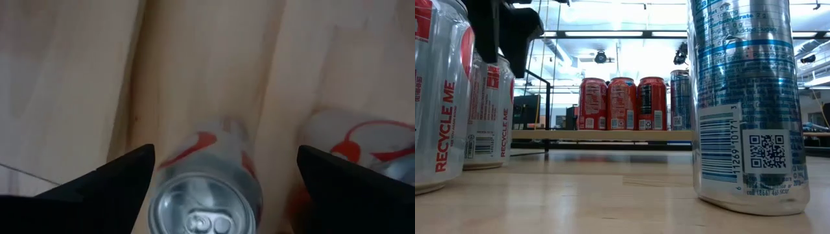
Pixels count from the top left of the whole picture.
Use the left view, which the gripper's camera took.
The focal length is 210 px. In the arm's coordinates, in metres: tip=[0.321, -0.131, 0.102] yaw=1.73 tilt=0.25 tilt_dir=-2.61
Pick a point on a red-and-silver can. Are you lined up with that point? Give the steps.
Red-and-silver can: pixel (206, 195)
Where the gripper would land: (228, 152)
Gap right in the picture: about -0.011 m
Gap up in the picture: about -0.018 m
Picture right, in the arm's axes = (cos(yaw), sin(yaw)) = (cos(1.73), sin(1.73)) = (-0.159, 0.987)
Picture up, in the arm's axes = (-sin(yaw), cos(yaw)) = (-0.987, -0.159)
Move = gap right * picture right + gap up * picture up = -0.011 * (-0.159, 0.987) + (-0.018) * (-0.987, -0.159) = (0.020, -0.008) m
New position = tip + move = (0.321, -0.131) + (0.020, -0.008) = (0.341, -0.139) m
Length of the move = sqrt(0.020^2 + (-0.008)^2) = 0.022 m
Lined up (within 0.02 m)? 0.022 >= 0.02, so no
